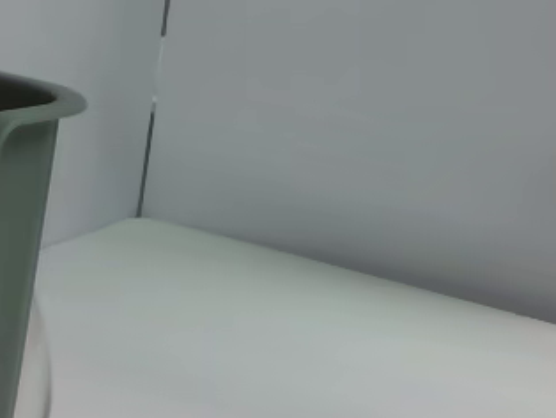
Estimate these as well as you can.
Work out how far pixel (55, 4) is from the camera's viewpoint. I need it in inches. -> 30.2 inches or so.
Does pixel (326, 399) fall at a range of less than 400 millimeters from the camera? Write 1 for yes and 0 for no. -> 0
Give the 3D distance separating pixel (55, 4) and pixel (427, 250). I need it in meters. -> Estimated: 0.359 meters.
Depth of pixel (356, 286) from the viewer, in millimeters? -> I'd estimate 859 millimeters.
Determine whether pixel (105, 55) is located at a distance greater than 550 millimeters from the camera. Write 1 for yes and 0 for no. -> 1
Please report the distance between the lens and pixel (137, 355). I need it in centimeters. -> 64.1 centimeters, roughly.
